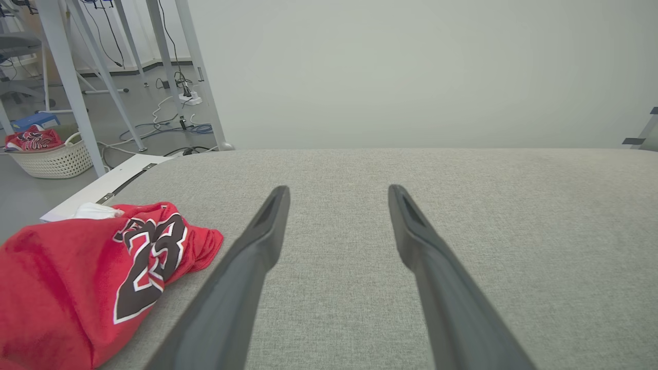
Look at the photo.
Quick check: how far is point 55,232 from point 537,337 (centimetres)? 38.4 centimetres.
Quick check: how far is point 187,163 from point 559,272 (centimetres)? 53.4 centimetres.
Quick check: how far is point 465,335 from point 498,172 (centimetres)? 40.6 centimetres.
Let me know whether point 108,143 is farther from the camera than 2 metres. No.
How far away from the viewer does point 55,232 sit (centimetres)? 17.6 centimetres.
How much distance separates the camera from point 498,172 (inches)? 15.0 inches.
